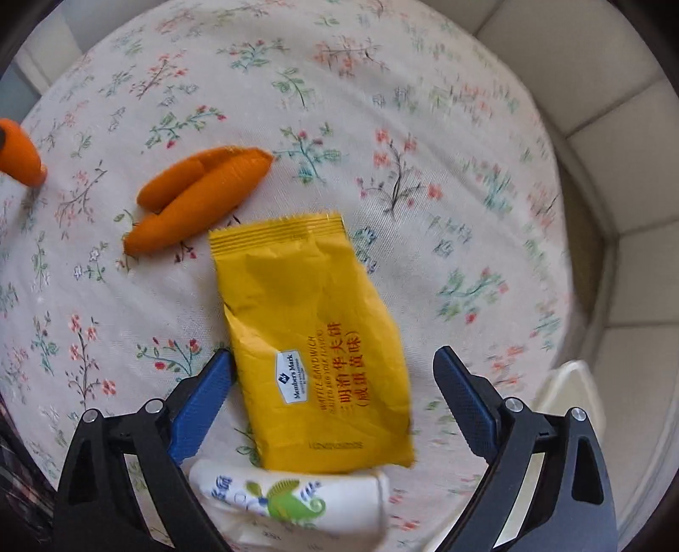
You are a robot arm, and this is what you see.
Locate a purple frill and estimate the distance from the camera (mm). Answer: The camera can't see the purple frill from here.
How far is the yellow snack wrapper from me, looking through this camera? Answer: It's 105 millimeters away.
How far does the spot at pixel [151, 289] lie from the point of view of this shot? Answer: Roughly 107 millimeters.
